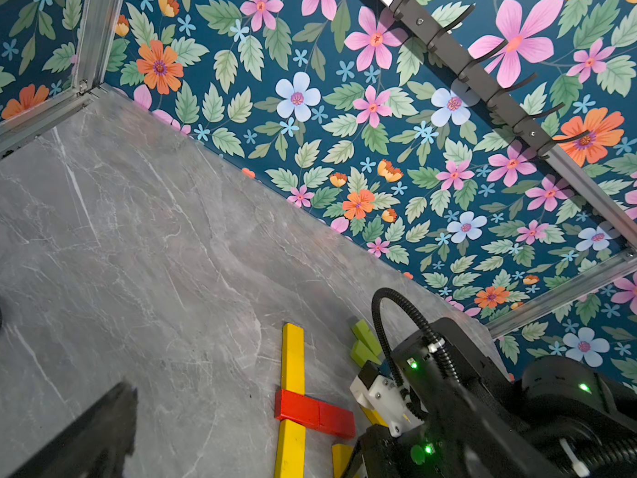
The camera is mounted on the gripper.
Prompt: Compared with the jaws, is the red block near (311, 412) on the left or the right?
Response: right

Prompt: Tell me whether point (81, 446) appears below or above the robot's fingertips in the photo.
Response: below

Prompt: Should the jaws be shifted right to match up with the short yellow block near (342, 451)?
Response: yes

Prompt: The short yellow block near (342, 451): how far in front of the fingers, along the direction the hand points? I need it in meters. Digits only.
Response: 0.163

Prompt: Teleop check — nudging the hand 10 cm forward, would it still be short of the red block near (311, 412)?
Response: yes

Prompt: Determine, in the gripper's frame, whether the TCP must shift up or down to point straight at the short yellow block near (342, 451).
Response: down

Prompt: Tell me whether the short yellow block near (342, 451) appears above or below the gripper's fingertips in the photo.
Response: below

